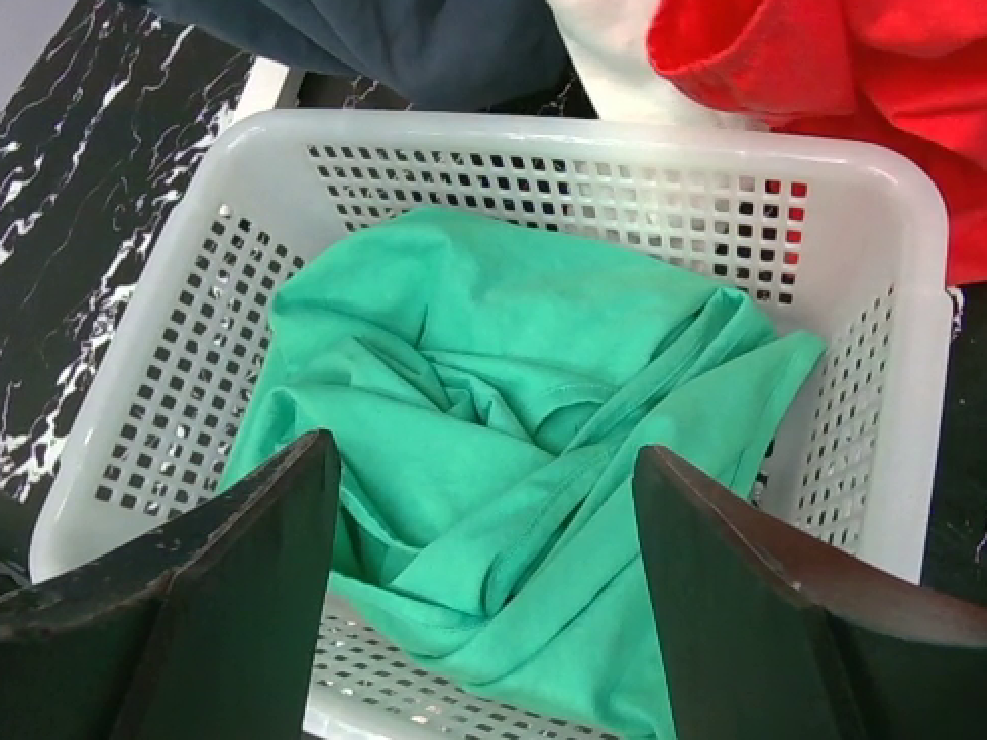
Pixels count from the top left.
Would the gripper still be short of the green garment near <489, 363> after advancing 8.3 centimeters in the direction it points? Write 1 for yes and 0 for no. 1
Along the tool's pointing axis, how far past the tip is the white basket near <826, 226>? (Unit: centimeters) 17.4 centimeters.
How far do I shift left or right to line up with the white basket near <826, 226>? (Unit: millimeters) Right 145 millimeters.
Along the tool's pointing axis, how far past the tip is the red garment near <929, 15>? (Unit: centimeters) 16.5 centimeters.
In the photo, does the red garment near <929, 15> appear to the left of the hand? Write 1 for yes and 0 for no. 0
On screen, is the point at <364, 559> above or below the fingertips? Below.
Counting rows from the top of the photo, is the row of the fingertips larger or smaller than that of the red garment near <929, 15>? Larger.
